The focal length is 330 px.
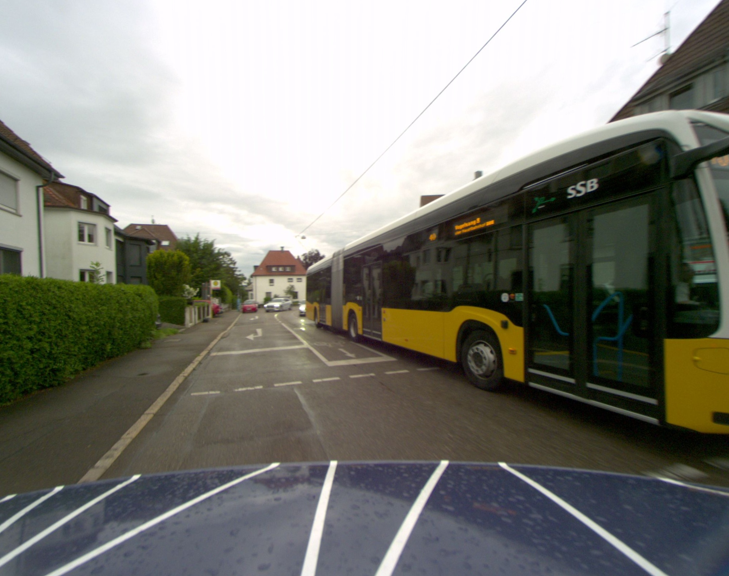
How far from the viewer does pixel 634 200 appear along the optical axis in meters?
3.11

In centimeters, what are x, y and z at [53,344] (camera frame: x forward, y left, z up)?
(531, 553, -100)

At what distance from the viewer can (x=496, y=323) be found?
15.3 ft

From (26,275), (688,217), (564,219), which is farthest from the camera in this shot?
(26,275)

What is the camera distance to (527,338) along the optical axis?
4.26m

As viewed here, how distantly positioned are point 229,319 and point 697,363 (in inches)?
1132

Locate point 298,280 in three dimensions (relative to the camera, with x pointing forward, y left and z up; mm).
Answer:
(70965, 14738, 1435)

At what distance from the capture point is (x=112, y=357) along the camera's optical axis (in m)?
7.98

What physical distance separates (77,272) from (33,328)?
19.2 meters

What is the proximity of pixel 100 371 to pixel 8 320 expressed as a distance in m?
3.48

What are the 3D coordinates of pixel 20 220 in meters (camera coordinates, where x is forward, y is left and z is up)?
(11.96, 13.82, 2.69)

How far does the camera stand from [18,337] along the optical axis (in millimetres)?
4465

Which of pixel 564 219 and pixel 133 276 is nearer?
pixel 564 219

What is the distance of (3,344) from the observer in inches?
166

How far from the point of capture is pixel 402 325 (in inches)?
284

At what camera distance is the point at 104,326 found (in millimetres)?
7011

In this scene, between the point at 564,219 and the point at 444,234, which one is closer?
the point at 564,219

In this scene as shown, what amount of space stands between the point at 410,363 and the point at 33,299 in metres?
7.39

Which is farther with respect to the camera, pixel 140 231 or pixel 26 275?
pixel 140 231

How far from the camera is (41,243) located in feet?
43.6

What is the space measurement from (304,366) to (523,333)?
5.02m

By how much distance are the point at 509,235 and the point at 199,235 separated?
4235cm

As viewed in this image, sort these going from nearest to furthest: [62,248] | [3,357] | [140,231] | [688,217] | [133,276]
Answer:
[688,217]
[3,357]
[62,248]
[133,276]
[140,231]
